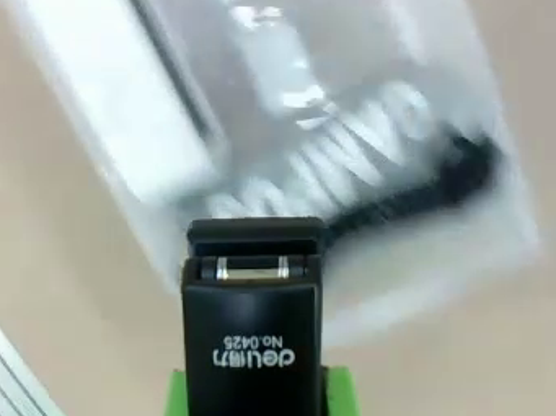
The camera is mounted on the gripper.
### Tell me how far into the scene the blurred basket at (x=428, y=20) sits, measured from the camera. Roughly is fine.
35 centimeters.

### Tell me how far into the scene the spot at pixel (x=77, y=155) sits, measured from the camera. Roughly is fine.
38 centimeters.

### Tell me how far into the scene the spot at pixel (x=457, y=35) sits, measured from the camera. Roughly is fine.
35 centimeters.

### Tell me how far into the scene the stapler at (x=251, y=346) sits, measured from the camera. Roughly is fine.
12 centimeters.

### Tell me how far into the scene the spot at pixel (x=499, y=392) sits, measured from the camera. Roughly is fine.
46 centimeters.

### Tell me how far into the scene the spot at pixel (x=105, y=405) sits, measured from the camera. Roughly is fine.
45 centimeters.

